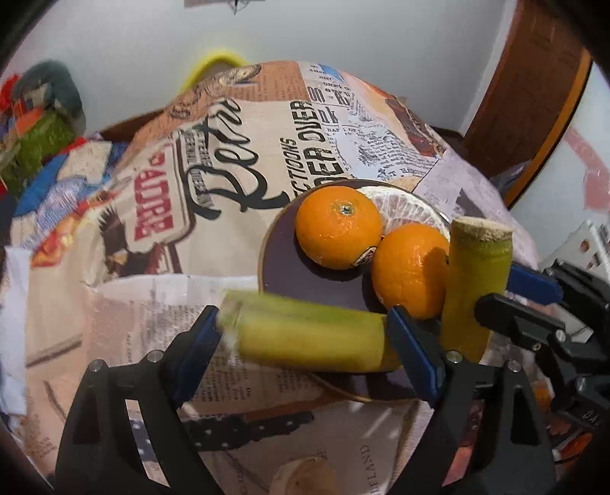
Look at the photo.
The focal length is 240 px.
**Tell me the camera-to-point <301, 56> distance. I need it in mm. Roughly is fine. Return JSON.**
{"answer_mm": 1010}

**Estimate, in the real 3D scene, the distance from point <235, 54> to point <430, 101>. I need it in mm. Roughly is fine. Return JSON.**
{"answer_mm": 1496}

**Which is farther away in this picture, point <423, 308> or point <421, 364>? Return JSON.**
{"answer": "point <423, 308>"}

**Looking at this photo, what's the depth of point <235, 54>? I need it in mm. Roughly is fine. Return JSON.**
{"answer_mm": 892}

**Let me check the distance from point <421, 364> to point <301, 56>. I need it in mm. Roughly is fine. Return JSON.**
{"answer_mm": 1459}

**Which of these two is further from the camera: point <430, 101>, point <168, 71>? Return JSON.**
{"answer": "point <430, 101>"}

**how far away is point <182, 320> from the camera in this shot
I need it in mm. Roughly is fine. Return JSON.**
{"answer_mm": 133}

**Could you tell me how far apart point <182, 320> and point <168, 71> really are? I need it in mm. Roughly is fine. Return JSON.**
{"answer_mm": 1354}

